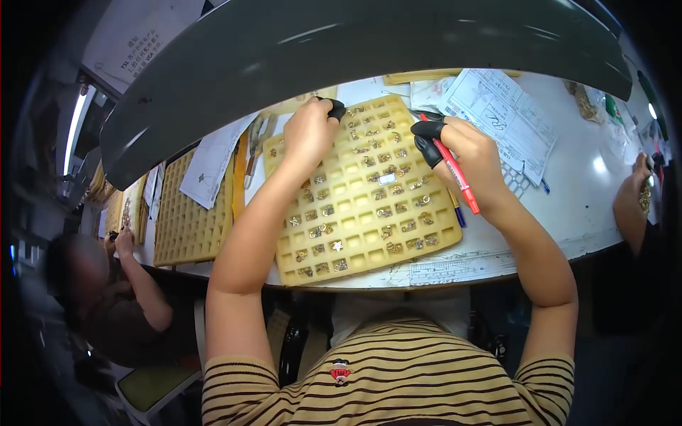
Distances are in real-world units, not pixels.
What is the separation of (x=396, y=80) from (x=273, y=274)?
38.1 centimetres

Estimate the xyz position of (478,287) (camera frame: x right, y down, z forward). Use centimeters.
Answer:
(47.3, 26.0, 63.4)

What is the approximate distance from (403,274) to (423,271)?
28mm

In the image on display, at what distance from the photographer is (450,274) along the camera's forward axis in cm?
25.8

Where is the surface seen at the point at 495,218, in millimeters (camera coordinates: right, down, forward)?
(161, 5, 192)

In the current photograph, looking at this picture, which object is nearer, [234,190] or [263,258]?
[263,258]

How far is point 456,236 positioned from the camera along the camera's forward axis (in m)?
0.259

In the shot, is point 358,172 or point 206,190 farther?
point 206,190

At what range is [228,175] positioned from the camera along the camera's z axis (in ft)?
1.102

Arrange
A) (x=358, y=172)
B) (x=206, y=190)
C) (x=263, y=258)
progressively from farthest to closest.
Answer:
1. (x=206, y=190)
2. (x=358, y=172)
3. (x=263, y=258)

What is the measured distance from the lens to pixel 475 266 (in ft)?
0.822

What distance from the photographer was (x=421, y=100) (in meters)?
0.310

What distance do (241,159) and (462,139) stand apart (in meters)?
0.362

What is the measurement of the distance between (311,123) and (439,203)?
7.67 inches

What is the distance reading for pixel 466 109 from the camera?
0.937ft

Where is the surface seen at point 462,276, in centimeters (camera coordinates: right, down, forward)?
(15.7, 8.4, 25.2)

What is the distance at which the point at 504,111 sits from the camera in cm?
26.3

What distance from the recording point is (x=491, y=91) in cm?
25.9

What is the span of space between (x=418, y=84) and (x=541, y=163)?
25.5cm

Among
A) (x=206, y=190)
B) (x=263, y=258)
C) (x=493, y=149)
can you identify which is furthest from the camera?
(x=206, y=190)

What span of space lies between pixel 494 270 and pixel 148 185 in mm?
818

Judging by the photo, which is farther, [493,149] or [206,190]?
[206,190]

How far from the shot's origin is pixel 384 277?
0.280 m
